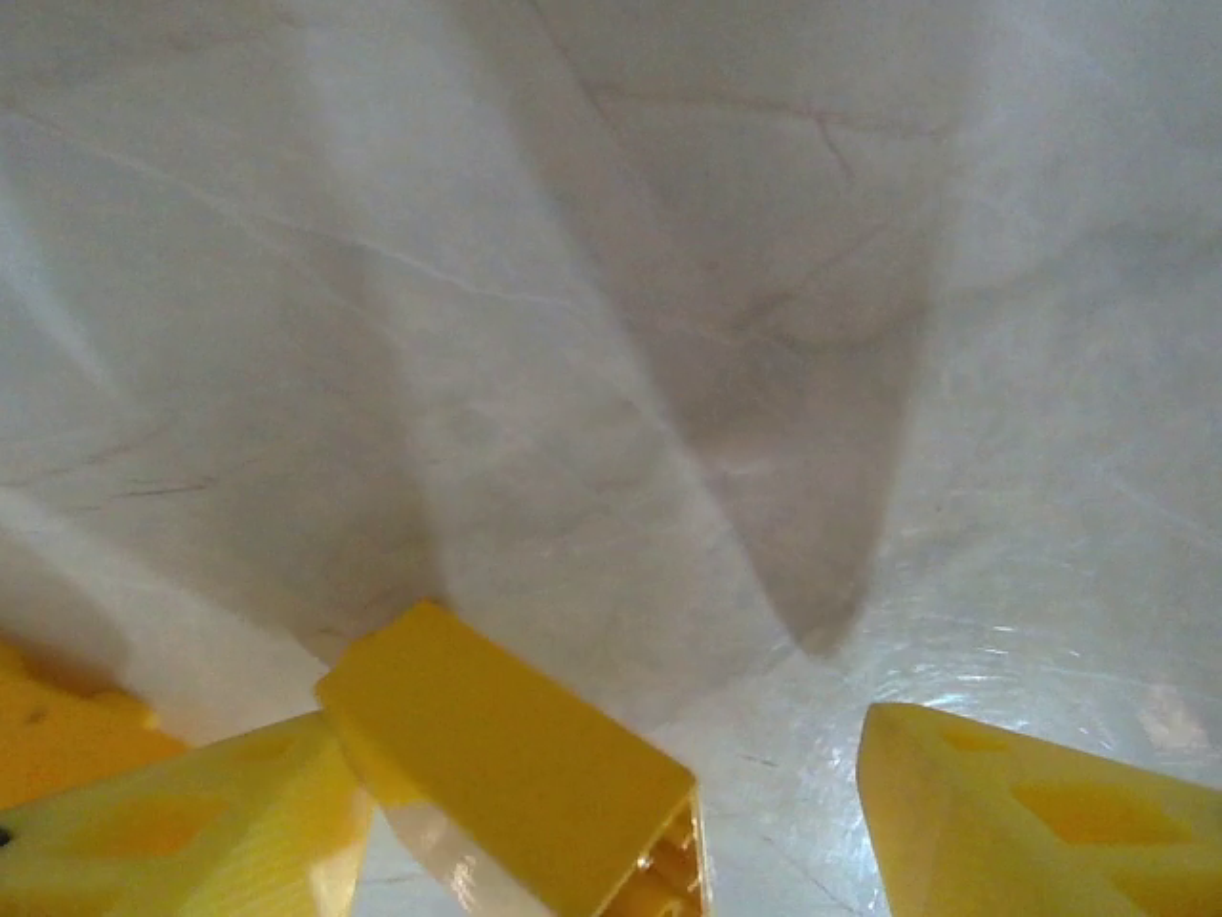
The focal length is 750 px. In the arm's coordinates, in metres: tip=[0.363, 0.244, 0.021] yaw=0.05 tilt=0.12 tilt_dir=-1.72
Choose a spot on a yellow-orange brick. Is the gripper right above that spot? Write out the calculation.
Yellow-orange brick: pixel (506, 755)
Going straight down, the gripper lands at: (614, 709)
Error right in the picture ~ -0.010 m
Error up in the picture ~ 0.016 m, after correcting for the viewing angle (in raw pixels, the point is below the landing spot)
Picture right, in the arm's axes = (cos(yaw), sin(yaw)) = (cos(0.05), sin(0.05)) = (0.999, 0.050)
Picture up, in the arm's axes = (-sin(yaw), cos(yaw)) = (-0.050, 0.999)
Move = error right * picture right + error up * picture up = -0.010 * (0.999, 0.050) + 0.016 * (-0.050, 0.999) = (-0.011, 0.015) m
Target = tip + move = (0.363, 0.244) + (-0.011, 0.015) = (0.352, 0.259) m
Distance to move = sqrt((-0.011)**2 + 0.015**2) = 0.019 m
Lined up (within 0.02 m)? 0.019 < 0.02, so yes
